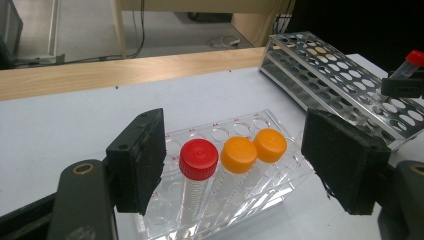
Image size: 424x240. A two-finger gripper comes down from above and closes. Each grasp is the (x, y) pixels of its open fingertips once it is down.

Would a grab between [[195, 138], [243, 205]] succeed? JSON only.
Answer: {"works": false, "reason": "blocked"}

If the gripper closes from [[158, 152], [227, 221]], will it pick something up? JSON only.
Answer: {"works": true}

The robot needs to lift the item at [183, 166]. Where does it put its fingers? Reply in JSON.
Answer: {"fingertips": [[173, 147], [220, 220]]}

